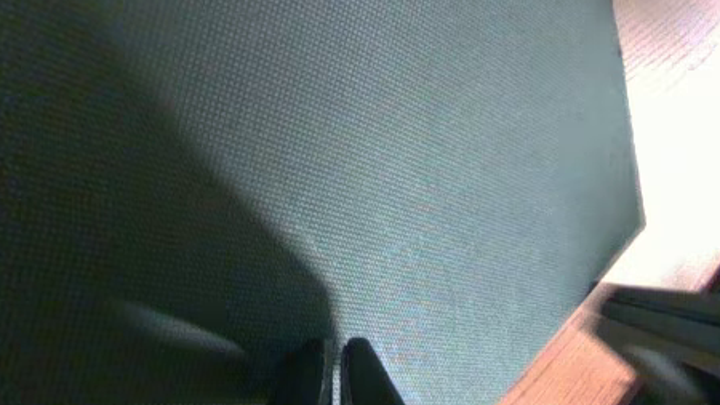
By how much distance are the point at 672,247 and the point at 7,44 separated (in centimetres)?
48.3

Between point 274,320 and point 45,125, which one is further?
point 274,320

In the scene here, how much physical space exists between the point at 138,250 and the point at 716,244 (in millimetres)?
568

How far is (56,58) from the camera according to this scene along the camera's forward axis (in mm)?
66

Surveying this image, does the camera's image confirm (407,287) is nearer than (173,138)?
No

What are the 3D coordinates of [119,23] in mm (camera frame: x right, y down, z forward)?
(-34, -25, 70)

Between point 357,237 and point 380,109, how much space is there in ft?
0.08

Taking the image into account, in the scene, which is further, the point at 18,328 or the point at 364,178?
the point at 364,178

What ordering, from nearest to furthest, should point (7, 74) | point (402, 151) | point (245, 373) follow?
point (7, 74)
point (245, 373)
point (402, 151)

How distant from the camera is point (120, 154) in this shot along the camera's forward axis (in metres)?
0.07

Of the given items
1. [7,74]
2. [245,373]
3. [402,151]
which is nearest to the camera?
[7,74]

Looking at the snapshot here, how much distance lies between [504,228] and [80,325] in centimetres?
9.9

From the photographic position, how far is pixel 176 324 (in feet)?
0.26

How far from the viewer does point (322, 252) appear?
9.5 centimetres

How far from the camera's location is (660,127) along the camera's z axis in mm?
385

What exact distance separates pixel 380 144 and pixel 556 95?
0.07 m

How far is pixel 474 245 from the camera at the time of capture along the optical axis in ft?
0.41

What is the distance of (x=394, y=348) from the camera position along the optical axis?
4.36 inches

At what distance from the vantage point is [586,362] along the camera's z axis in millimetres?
371

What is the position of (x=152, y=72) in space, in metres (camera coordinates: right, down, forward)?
(-0.030, -0.019, 0.074)

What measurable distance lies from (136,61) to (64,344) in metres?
0.04

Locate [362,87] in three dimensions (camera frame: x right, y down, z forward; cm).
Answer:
(0.0, -2.2, 9.8)

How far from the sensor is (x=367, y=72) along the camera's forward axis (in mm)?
98
